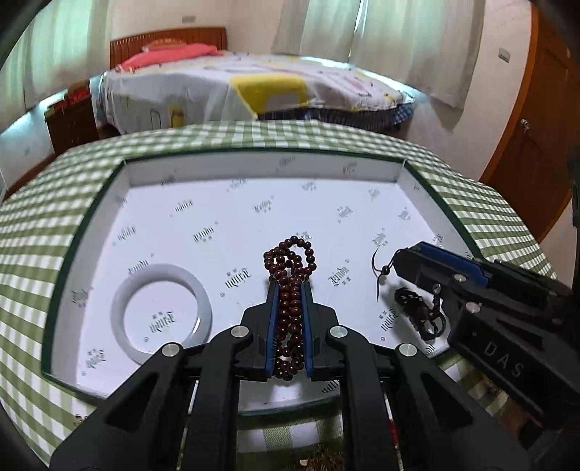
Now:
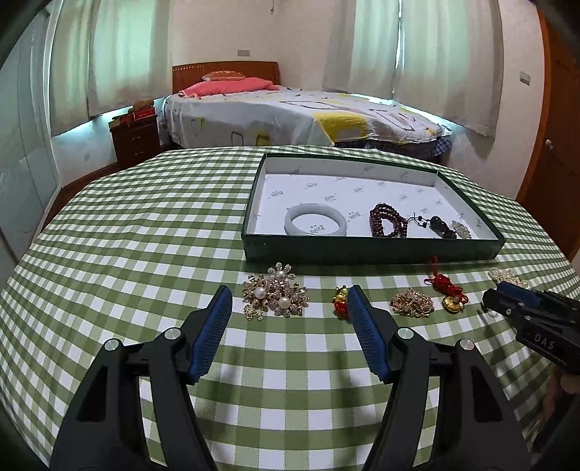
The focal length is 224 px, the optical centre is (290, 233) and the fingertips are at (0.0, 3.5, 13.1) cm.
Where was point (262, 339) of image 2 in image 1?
out of view
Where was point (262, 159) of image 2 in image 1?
[116, 170]
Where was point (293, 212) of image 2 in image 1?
[126, 288]
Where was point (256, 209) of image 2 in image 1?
[88, 276]
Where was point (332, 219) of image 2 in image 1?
[192, 293]
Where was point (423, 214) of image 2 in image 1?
[378, 252]
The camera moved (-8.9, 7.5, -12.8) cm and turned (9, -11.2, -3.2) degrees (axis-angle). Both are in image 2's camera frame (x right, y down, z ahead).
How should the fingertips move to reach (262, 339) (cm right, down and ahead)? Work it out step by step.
Match in image 1: out of view, so can't triangulate
Depth ≈ 14.7 cm
Right of the camera ≈ -2.0 cm
Down from the camera ≈ 7.6 cm
Offset = (right, down, depth) - fingertips = (-2.0, 7.6, 14.7) - (0.0, 3.5, 13.1) = (-2.0, 4.1, 1.6) cm
If I closed now, would that point be between the fingertips? no
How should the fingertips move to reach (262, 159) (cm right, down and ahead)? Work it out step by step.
Match in image 1: (116, 170)
Lens distortion: too large to triangulate
Depth ≈ 33.2 cm
Right of the camera ≈ -4.2 cm
Down from the camera ≈ -11.5 cm
Offset = (right, down, depth) - fingertips = (-4.2, -11.5, 33.2) - (0.0, 3.5, 13.1) = (-4.2, -15.0, 20.1) cm
If I closed now, would that point be between the fingertips? no
